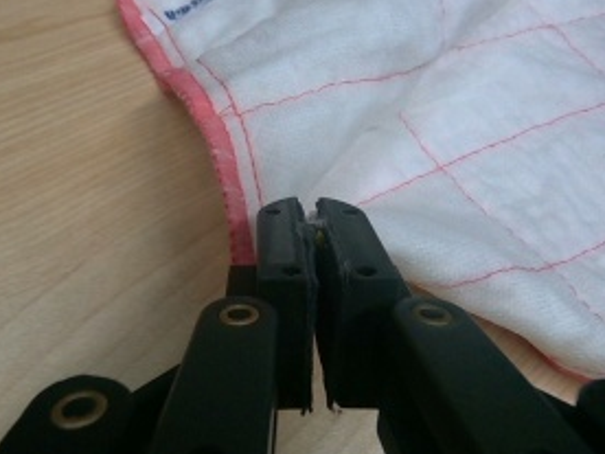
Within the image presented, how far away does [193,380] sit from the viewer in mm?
58

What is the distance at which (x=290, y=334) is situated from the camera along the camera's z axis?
79mm

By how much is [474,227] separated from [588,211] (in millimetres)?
50

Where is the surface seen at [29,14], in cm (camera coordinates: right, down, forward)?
(-9.9, -7.7, 16.3)

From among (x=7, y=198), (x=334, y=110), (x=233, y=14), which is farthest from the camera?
(x=233, y=14)

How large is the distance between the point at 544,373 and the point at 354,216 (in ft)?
0.233

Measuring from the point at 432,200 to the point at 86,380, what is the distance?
12.4cm

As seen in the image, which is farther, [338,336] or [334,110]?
[334,110]

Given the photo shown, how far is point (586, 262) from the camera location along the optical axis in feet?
0.520

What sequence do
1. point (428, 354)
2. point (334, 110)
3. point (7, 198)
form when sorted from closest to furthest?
point (428, 354), point (7, 198), point (334, 110)

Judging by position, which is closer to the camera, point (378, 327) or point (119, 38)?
point (378, 327)

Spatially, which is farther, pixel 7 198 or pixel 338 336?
pixel 7 198

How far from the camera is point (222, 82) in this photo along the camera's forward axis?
0.149 meters

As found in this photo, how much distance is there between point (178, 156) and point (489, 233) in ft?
0.330

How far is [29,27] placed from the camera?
160mm

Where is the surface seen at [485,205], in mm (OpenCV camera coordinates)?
(61, -7, 166)

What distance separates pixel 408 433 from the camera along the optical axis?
2.70 inches

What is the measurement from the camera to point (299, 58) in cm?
16.0

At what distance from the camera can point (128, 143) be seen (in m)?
0.146

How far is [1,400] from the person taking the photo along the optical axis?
0.105 m

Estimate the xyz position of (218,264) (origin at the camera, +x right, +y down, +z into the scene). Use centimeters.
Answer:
(-2.4, 1.1, 13.3)
